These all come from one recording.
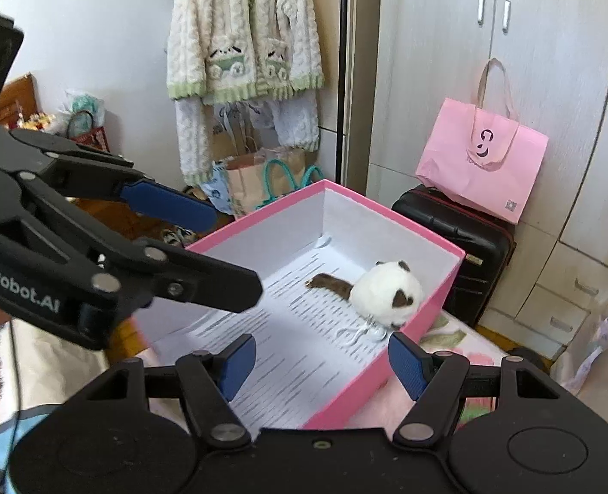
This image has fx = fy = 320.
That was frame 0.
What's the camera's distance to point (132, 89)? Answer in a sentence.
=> Seen from the camera, point (132, 89) lies at a depth of 122.5 centimetres.
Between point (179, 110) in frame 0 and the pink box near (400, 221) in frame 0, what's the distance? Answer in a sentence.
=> From point (179, 110) in frame 0 to the pink box near (400, 221) in frame 0 it is 92.6 centimetres.
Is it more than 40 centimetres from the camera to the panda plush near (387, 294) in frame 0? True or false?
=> False.
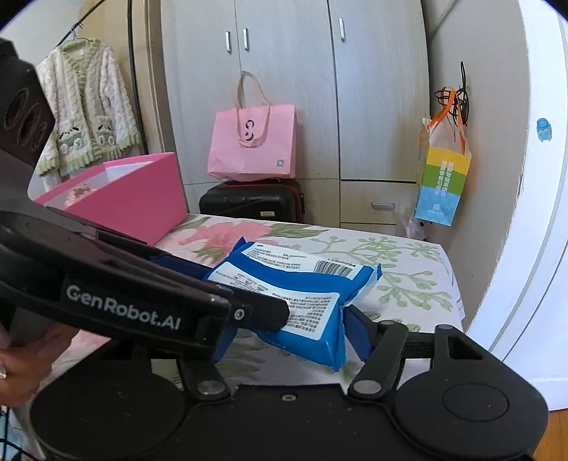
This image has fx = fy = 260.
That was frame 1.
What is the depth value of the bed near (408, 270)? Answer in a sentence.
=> Relative to the camera, the bed near (408, 270) sits at a depth of 25.9 centimetres.
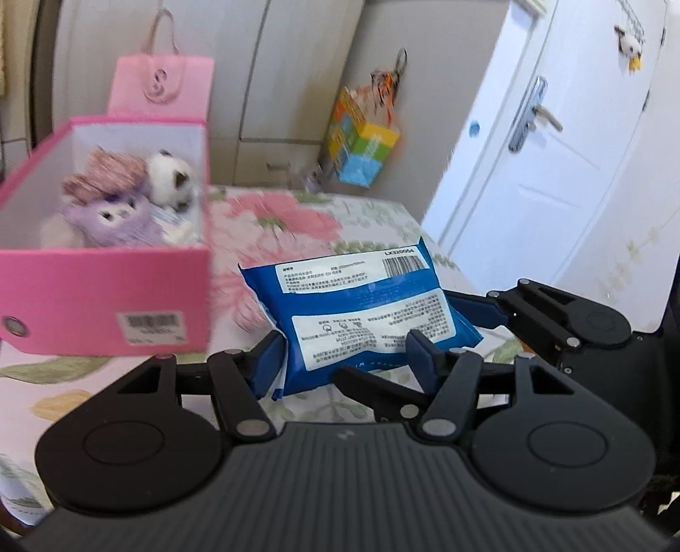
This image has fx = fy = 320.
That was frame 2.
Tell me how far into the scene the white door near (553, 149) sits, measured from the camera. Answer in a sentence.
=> The white door near (553, 149) sits 74.8 centimetres from the camera.
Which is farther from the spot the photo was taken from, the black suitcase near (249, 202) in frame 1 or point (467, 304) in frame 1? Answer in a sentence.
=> Of the pair the black suitcase near (249, 202) in frame 1 and point (467, 304) in frame 1, the one farther out is the black suitcase near (249, 202) in frame 1.
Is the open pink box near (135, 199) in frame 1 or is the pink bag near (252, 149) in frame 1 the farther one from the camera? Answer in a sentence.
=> Between the pink bag near (252, 149) in frame 1 and the open pink box near (135, 199) in frame 1, the one that lies farther from the camera is the pink bag.
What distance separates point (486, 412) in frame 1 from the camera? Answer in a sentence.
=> The camera sees point (486, 412) in frame 1 at a depth of 3.6 centimetres.
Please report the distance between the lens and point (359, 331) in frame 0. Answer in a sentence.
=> Measured from the camera, point (359, 331) in frame 0 is 35.3 centimetres away.
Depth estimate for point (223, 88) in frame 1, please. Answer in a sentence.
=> The depth of point (223, 88) in frame 1 is 86.9 centimetres.
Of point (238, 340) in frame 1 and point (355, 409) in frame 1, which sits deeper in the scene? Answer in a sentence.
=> Of point (238, 340) in frame 1 and point (355, 409) in frame 1, the more remote from the camera is point (238, 340) in frame 1.
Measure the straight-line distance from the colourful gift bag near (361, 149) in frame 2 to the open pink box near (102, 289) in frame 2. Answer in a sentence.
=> The actual distance between the colourful gift bag near (361, 149) in frame 2 and the open pink box near (102, 289) in frame 2 is close to 76.3 centimetres.
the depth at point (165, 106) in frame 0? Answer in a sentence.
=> The estimated depth of point (165, 106) in frame 0 from the camera is 139.5 centimetres.
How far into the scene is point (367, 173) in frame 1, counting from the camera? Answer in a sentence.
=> Relative to the camera, point (367, 173) in frame 1 sits at a depth of 95.7 centimetres.
